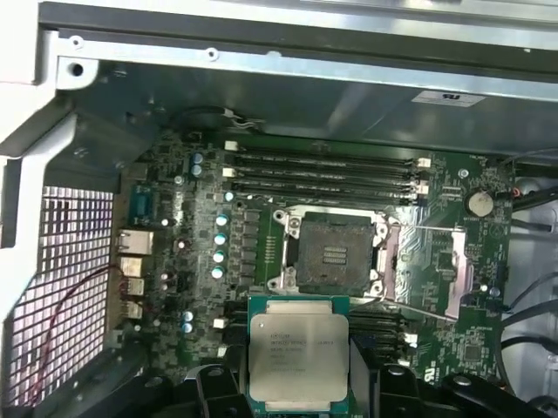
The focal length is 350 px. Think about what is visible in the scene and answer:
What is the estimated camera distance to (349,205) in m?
0.28

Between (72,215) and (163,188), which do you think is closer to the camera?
(72,215)

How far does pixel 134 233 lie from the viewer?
24.8cm

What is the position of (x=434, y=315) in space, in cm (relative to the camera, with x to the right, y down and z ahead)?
(12.7, 8.2, 27.7)

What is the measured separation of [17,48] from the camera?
0.12 meters

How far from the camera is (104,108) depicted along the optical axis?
0.519ft

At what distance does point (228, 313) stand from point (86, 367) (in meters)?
0.10

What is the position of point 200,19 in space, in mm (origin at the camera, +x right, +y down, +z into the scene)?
(-28, -71, 125)

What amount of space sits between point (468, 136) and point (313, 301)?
167 mm

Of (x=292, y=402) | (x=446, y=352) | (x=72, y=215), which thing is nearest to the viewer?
(x=292, y=402)

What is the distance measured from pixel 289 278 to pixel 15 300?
184 millimetres

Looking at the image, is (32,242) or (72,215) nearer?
(32,242)

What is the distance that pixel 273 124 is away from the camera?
0.25 m

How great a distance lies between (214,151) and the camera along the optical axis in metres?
0.28

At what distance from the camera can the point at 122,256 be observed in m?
0.25

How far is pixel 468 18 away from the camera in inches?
11.70

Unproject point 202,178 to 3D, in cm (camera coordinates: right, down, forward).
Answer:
(-6.0, -2.8, 27.8)

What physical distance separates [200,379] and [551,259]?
0.33 m

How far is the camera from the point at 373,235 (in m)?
0.28

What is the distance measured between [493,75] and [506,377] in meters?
0.26

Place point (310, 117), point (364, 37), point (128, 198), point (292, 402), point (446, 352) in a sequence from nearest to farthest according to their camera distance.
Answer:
point (364, 37) < point (292, 402) < point (310, 117) < point (128, 198) < point (446, 352)

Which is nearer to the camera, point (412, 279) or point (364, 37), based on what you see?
point (364, 37)

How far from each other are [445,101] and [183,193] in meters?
0.20
